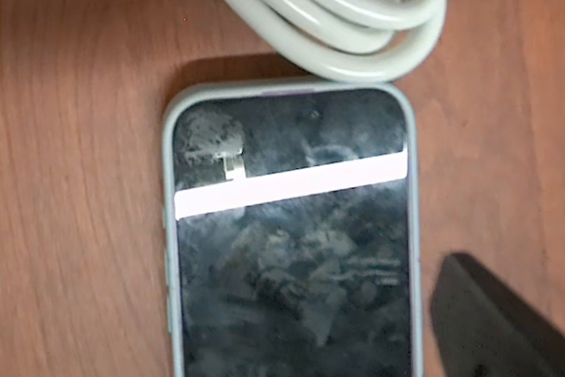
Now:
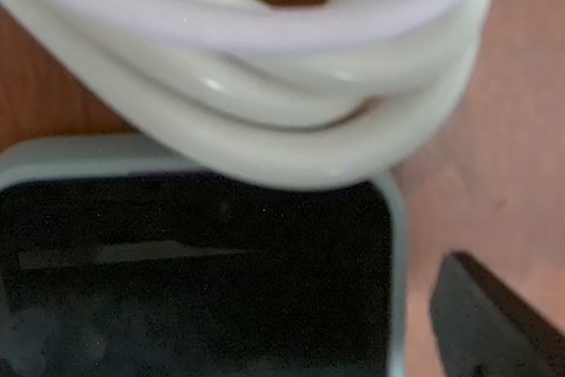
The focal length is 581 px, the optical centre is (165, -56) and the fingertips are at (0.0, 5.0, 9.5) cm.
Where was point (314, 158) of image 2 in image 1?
[368, 66]
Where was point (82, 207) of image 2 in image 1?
[233, 115]
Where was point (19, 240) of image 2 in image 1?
[195, 136]
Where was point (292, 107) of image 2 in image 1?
[355, 38]
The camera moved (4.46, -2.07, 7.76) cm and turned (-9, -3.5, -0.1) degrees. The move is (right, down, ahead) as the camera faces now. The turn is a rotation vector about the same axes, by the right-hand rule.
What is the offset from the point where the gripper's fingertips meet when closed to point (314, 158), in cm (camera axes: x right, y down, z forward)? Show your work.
Same point in image 1: (368, 66)
Lens distortion: small
Corrected for the turn = (368, 66) rotated by (9, 3.5, 0.1) degrees = (404, -25)
Parallax in y = -25 − 158 = -183 px
Pixels from centre = -25 − (-56) = 31 px
Depth = (focal length × move down − pixels from centre × move ahead) / parallax = (581 × (-2.07) − 31 × 7.76) / (-183) = (-1202.67 − 240.56) / (-183) = -1443.23 / (-183) = 7.9 cm
Right of the camera ≈ 2.0 cm
Down from the camera ≈ 2.7 cm
From the fingertips = (right, down, depth) − fingertips = (2.0, 2.7, 7.9) − (0.0, 5.0, 9.5) = (2.0, -2.3, -1.6) cm
Would the fingertips close on that exact spot? no
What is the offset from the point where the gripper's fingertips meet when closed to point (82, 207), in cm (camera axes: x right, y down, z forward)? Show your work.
Same point in image 1: (233, 115)
Lens distortion: small
Corrected for the turn = (233, 115) rotated by (9, 3.5, 0.1) degrees = (266, 21)
Parallax in y = 21 − 207 = -186 px
Pixels from centre = 21 − (-56) = 77 px
Depth = (focal length × move down − pixels from centre × move ahead) / parallax = (581 × (-2.07) − 77 × 7.76) / (-186) = (-1202.67 − 597.52) / (-186) = -1800.19 / (-186) = 9.7 cm
Right of the camera ≈ -1.4 cm
Down from the camera ≈ 4.1 cm
From the fingertips = (right, down, depth) − fingertips = (-1.4, 4.1, 9.7) − (0.0, 5.0, 9.5) = (-1.4, -0.9, 0.2) cm
Would the fingertips close on that exact spot? maybe
